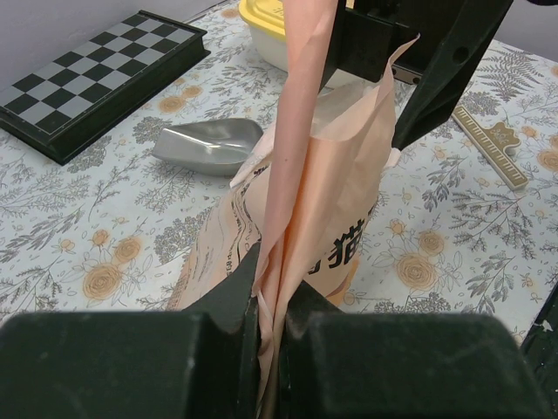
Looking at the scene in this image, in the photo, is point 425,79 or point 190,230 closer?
point 425,79

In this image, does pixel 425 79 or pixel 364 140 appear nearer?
pixel 364 140

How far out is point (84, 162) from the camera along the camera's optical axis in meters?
0.454

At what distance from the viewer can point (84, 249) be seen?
378 millimetres

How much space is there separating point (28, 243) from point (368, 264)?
380 mm

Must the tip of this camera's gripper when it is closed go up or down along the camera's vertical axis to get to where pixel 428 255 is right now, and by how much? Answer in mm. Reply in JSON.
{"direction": "down", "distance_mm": 27}

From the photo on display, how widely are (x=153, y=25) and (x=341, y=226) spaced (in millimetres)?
630

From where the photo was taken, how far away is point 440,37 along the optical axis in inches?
8.75

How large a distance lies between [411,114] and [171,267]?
0.272m

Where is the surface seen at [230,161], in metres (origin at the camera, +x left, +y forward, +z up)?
(0.053, 0.438, 0.066)

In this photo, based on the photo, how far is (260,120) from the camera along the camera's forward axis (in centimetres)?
49.3

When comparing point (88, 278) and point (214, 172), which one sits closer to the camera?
point (88, 278)

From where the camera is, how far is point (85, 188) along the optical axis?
0.429 m

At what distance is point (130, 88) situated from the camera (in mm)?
494

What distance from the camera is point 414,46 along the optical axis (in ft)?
0.787

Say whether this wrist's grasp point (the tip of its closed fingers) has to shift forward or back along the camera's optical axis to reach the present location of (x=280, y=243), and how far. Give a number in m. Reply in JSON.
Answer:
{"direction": "back", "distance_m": 0.065}

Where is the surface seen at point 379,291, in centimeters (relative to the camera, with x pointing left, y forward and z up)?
(-10.8, 34.2, -7.8)

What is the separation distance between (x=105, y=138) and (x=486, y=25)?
460 mm

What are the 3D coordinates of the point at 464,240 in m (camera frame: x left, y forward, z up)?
(-0.210, 0.371, -0.030)

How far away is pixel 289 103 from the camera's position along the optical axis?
7.8 cm

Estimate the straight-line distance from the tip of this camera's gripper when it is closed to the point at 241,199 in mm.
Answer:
34

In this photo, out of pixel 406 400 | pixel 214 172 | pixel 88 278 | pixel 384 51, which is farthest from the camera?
pixel 214 172

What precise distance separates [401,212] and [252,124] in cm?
21.0

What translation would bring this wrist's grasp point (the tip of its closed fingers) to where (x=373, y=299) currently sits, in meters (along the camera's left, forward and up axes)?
(-0.101, 0.187, -0.068)

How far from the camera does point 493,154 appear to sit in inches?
17.00

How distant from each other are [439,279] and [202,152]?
31.3cm

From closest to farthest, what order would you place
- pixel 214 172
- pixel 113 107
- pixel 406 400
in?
1. pixel 406 400
2. pixel 214 172
3. pixel 113 107
